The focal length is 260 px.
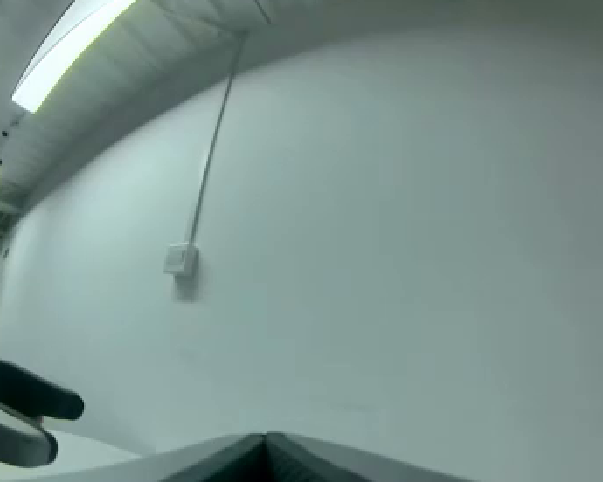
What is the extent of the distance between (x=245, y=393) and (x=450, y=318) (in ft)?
1.482

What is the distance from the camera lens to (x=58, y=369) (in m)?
0.848

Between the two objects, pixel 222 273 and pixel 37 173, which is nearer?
pixel 222 273

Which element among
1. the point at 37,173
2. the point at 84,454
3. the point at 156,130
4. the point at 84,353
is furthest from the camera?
the point at 37,173

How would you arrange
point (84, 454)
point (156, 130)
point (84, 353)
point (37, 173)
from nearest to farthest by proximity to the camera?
point (84, 454), point (84, 353), point (156, 130), point (37, 173)

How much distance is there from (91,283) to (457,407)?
1.327 m

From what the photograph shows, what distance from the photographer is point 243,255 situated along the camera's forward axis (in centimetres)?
66.7

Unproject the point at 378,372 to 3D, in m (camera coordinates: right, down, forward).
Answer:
(0.148, 0.238, 0.443)

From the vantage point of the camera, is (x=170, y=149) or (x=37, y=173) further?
(x=37, y=173)

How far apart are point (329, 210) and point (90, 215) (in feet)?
4.320

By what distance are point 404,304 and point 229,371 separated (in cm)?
41.4

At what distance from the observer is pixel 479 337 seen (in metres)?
0.408

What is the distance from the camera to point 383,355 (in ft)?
1.489

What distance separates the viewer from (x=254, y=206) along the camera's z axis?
0.721 m

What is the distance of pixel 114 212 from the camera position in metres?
1.064

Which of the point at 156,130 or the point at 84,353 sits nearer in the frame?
the point at 84,353

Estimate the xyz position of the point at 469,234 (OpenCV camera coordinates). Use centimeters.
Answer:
(33.0, -2.3, 49.2)

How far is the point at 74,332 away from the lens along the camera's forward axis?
0.877 meters

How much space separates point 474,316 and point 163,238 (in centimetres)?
89.0

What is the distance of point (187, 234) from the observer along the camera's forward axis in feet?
2.552

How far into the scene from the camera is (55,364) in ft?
2.869

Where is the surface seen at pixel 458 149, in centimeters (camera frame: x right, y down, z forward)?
(35.7, -22.0, 57.6)

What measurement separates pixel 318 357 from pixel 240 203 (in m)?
0.473
